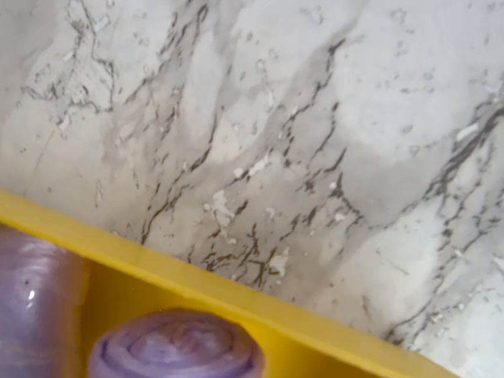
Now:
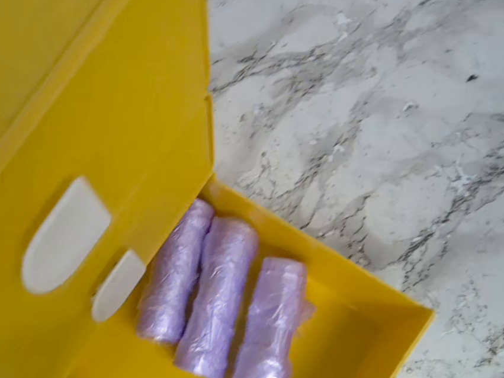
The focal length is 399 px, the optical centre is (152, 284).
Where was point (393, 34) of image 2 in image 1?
out of view
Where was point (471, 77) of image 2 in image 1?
out of view
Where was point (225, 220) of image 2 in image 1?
out of view
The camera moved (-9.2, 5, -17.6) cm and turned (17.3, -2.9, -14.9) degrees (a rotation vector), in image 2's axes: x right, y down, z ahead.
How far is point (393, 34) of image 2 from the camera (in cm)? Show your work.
Match in image 1: out of view, so can't triangulate
Estimated depth ≈ 32.1 cm
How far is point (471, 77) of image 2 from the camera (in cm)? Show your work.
Match in image 1: out of view, so can't triangulate
Estimated depth ≈ 30.3 cm
